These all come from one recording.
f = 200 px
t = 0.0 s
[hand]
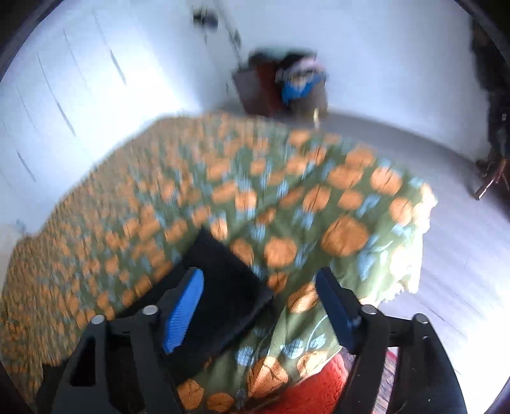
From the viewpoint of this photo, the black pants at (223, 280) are 0.202 m away.
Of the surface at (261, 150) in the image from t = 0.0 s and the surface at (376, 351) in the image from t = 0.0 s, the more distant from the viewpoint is the surface at (261, 150) in the image from t = 0.0 s.
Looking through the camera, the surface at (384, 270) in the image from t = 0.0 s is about 0.154 m away.
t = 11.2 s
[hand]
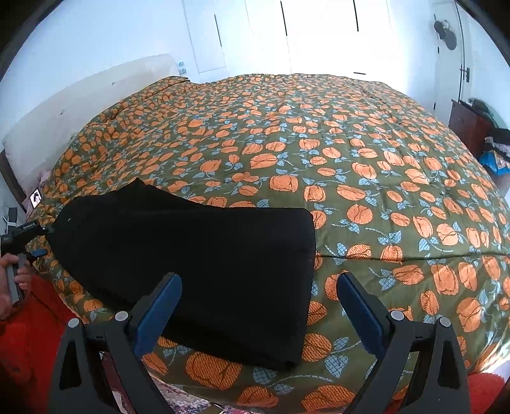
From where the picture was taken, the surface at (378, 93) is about 0.759 m away.
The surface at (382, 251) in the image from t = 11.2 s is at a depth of 0.198 m.
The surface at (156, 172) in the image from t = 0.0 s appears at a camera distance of 0.507 m.
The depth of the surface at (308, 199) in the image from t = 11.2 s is 0.275 m.
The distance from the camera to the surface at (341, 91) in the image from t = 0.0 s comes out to 1.391 m.
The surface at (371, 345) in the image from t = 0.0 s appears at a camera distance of 0.048 m.
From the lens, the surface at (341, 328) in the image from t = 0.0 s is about 0.069 m away.
